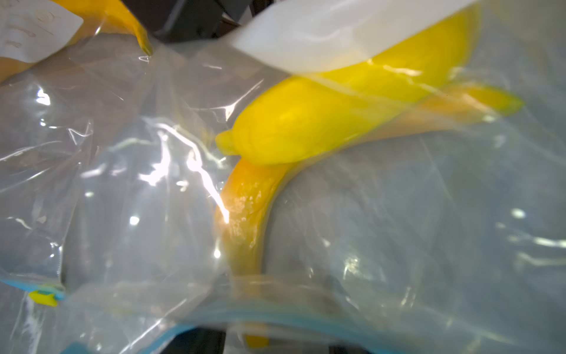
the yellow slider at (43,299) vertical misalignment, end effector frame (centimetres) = 2.6 down
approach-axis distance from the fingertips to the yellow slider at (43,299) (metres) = 0.009
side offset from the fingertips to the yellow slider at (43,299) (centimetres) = 13.7 to the left
